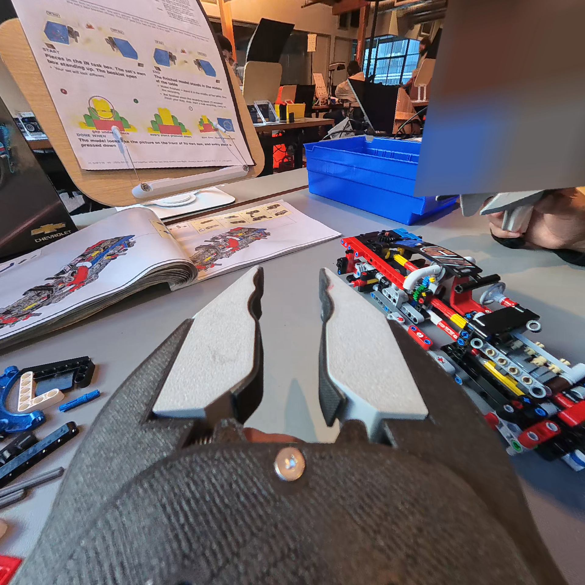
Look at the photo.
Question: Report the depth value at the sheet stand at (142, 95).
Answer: ~38.6 centimetres

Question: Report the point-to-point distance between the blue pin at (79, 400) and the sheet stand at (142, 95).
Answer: ~44.7 centimetres

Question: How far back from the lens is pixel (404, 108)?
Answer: ~208.9 centimetres

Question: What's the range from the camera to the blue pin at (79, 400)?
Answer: ~18.2 centimetres

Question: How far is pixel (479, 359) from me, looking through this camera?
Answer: ~20.2 centimetres

